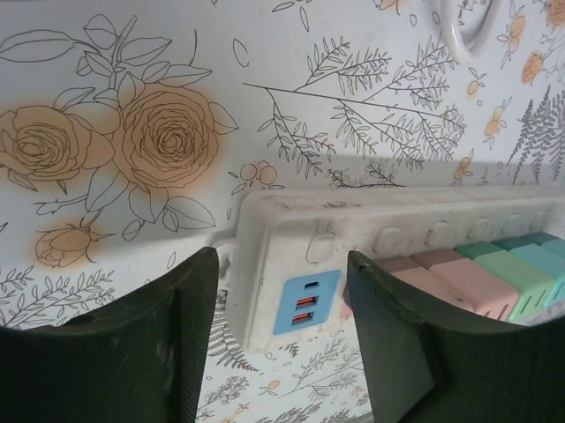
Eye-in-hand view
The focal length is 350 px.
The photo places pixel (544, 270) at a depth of 20.9 cm.
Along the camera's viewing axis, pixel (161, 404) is 8.4 cm out.
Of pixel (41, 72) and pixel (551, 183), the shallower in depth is pixel (41, 72).
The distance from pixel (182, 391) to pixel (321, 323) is 9.6 cm.
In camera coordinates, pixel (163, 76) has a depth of 12.3 cm.
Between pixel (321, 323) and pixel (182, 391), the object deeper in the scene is pixel (321, 323).
